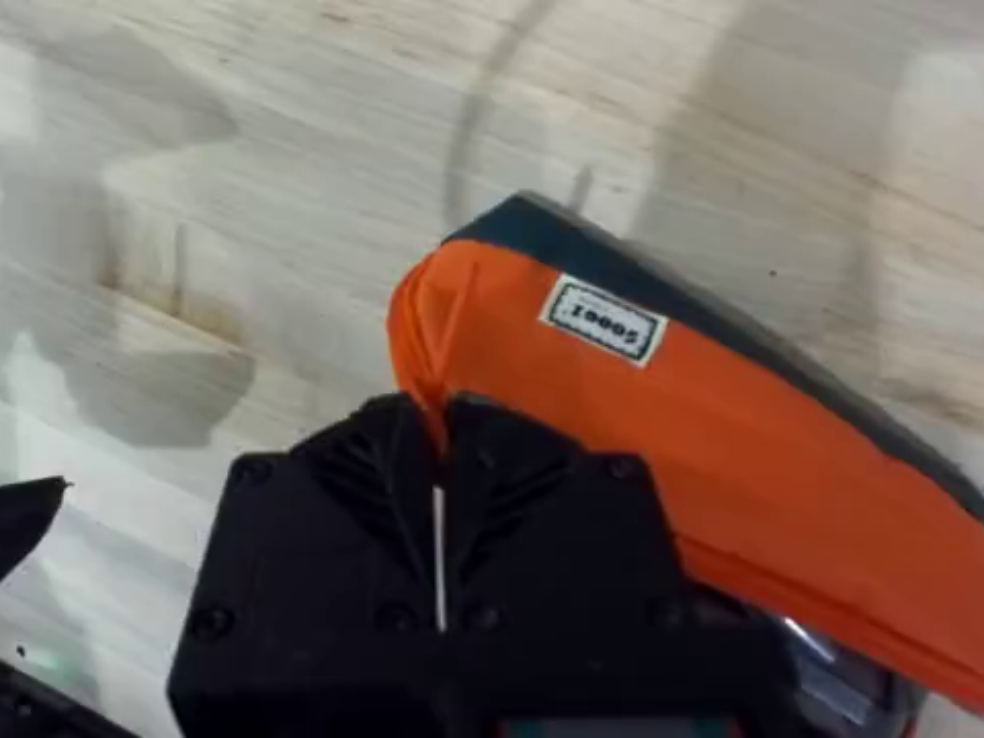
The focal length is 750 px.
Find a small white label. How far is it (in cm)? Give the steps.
Pixel: (585, 310)
Edges: (549, 294), (657, 344)
Size in the image = sqrt((657 - 549)^2 + (344 - 294)^2) = 119 px
Physical size: about 3.7 cm
Depth = focal length * physical size / size in the image = 750 * 3.7 / 119 = 23.3 cm
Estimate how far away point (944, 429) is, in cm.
26.1
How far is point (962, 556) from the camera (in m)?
0.22
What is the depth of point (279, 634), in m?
0.10
